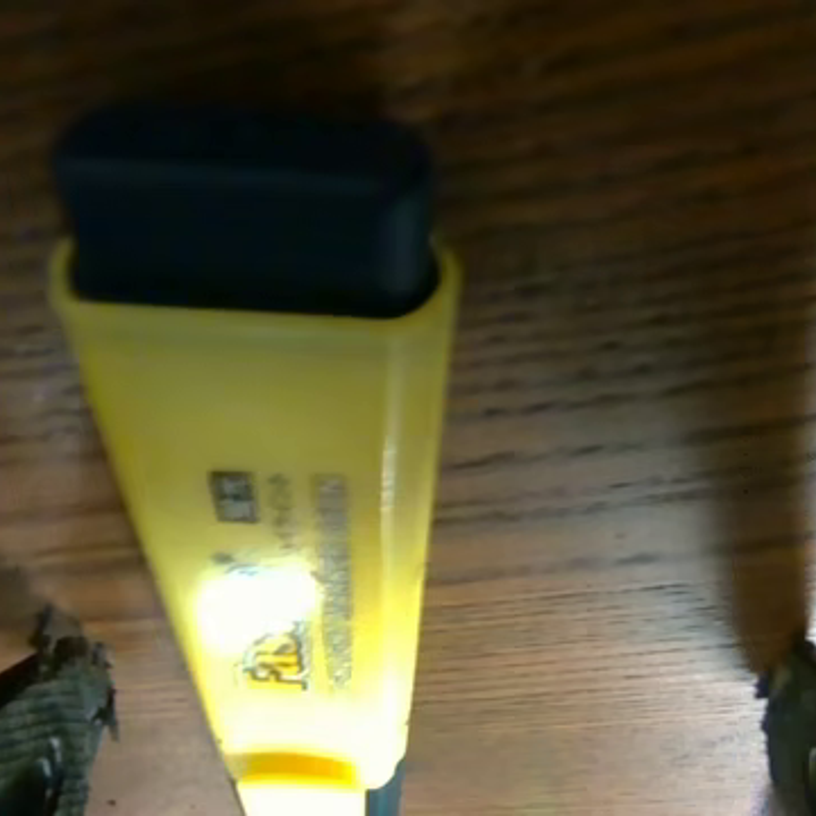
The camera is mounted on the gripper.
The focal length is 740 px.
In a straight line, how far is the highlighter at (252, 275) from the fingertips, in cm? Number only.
6.6
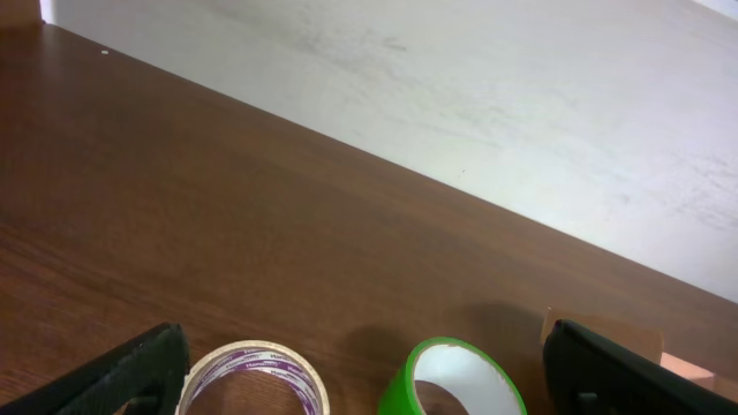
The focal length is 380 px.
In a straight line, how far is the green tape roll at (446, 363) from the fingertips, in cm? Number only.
21.7
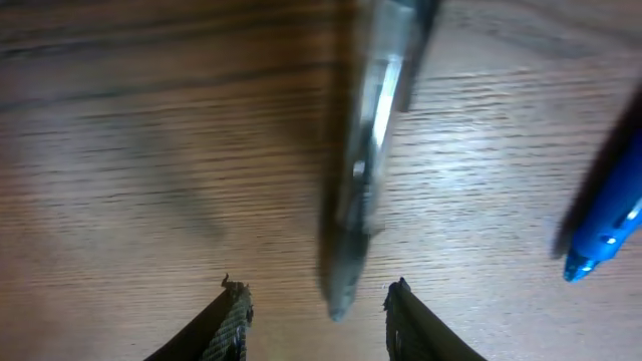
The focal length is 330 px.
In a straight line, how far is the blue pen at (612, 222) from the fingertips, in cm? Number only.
8.6
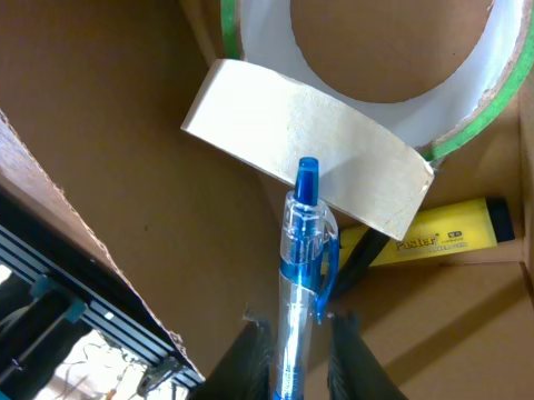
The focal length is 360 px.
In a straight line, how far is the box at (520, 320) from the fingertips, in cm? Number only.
11.3
